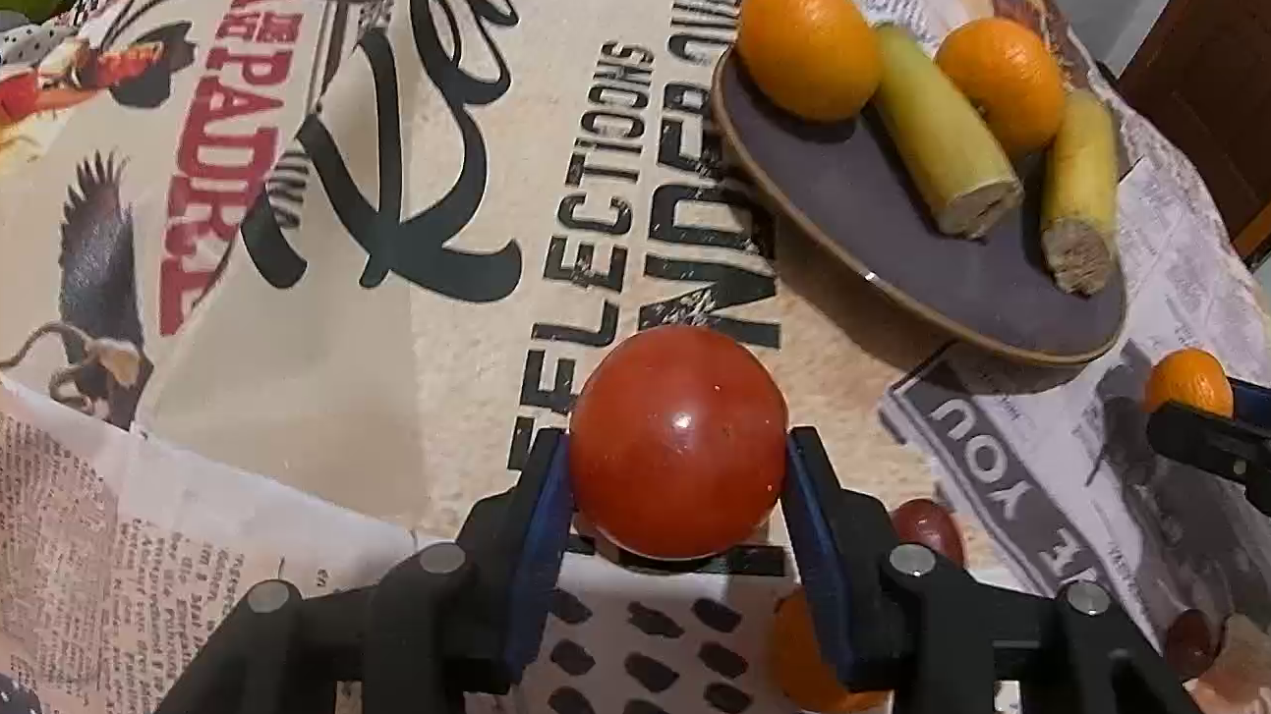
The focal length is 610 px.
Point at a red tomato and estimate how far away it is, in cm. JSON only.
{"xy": [676, 422], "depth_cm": 10.4}
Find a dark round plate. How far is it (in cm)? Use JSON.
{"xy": [839, 179], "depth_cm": 21.8}
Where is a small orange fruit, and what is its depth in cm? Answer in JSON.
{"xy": [807, 45], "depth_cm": 19.8}
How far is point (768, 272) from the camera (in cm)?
18.7
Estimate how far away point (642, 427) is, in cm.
10.4
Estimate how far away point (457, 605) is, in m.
0.069
